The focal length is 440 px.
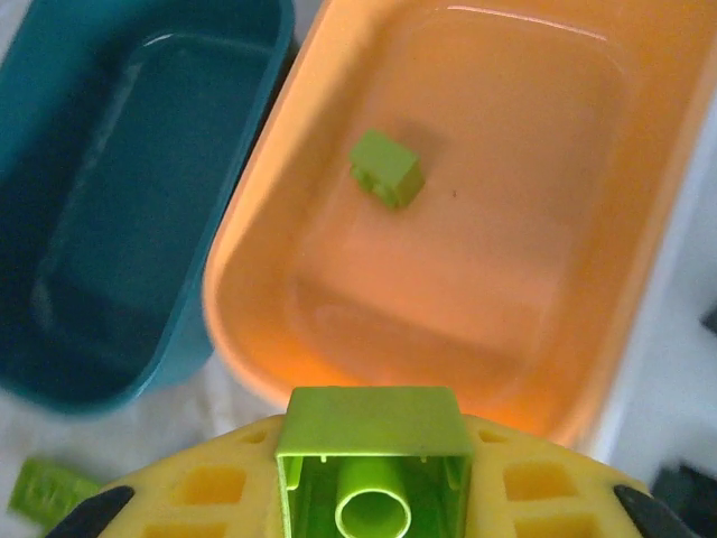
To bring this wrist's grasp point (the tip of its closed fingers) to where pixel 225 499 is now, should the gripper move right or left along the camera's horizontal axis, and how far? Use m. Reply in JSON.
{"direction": "left", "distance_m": 0.021}

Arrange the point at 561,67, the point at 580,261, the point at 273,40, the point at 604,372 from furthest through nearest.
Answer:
the point at 273,40 > the point at 561,67 > the point at 580,261 > the point at 604,372

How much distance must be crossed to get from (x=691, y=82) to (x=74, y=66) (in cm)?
32.5

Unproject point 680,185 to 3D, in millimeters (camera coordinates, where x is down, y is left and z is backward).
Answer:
(-32, -115, -156)

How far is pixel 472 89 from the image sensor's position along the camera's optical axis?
0.803 ft

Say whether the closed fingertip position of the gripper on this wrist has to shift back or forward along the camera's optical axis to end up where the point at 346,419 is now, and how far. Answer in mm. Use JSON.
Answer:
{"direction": "back", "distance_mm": 21}

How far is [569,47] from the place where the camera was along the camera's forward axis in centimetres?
23.4

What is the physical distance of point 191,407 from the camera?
0.253 m

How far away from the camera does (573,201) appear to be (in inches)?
8.74

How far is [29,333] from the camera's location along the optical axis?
0.861 ft

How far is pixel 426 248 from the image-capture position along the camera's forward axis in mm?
236

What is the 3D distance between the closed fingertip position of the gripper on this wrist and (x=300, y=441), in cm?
2.9

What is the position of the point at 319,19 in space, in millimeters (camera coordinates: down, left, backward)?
(-116, 18, -200)

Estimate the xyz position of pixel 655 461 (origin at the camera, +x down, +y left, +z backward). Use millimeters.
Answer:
(84, -134, -196)

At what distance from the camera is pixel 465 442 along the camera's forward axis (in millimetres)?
69

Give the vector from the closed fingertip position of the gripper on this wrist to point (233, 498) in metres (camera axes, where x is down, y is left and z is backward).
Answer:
(-0.001, 0.020, 0.026)

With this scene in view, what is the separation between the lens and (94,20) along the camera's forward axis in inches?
10.61

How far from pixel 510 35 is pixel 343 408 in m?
0.245

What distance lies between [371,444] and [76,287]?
11.13 inches

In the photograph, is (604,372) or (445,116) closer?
(604,372)

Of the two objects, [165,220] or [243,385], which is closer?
[243,385]

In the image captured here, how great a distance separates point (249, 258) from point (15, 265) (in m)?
0.174

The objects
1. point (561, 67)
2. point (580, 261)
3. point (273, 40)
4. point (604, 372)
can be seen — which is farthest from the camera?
point (273, 40)

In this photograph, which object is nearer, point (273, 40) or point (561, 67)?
point (561, 67)

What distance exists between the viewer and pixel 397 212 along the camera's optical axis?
9.55 inches

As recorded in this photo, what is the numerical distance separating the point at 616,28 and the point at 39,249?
360 mm

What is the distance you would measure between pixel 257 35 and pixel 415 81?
102 mm
